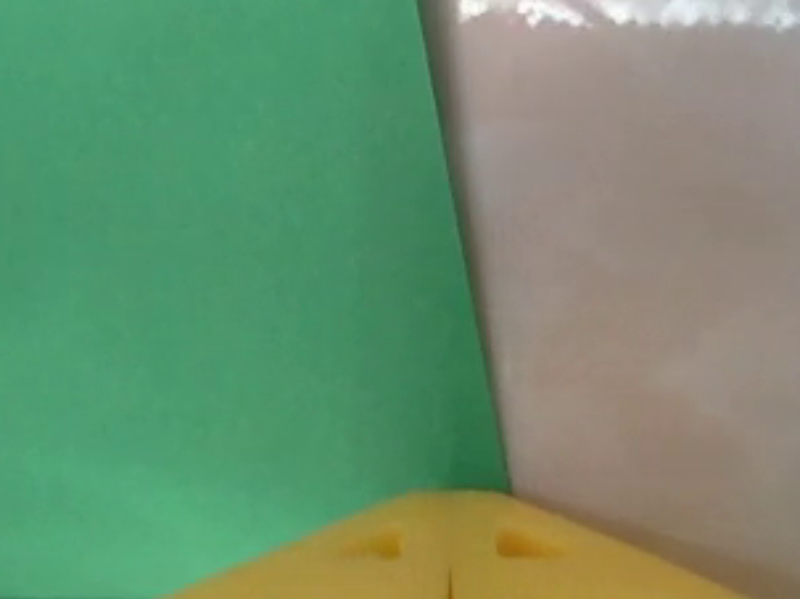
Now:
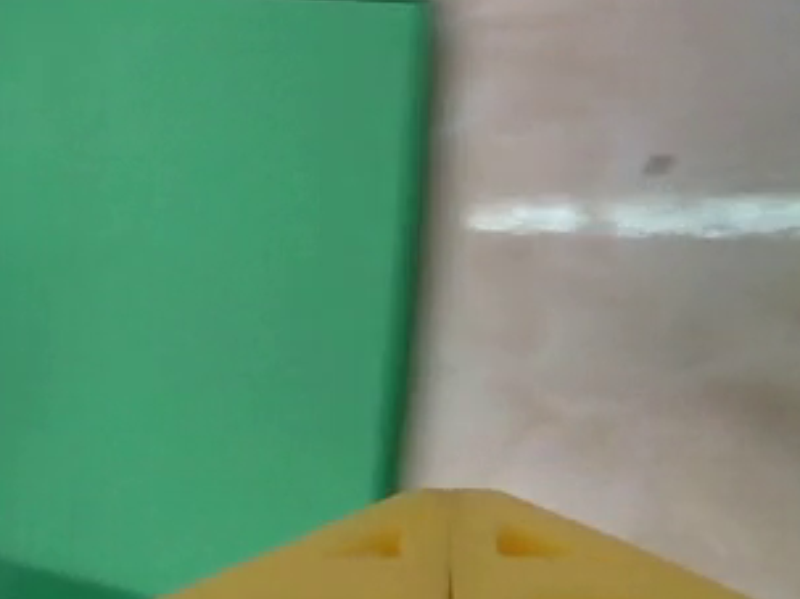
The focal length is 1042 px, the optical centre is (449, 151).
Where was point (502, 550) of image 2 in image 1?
on the gripper
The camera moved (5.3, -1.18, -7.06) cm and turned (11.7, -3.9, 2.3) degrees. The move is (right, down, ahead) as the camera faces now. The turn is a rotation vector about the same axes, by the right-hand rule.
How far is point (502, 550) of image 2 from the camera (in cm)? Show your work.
Match in image 1: it moves with the camera, so can't triangulate
Depth ≈ 8.0 cm
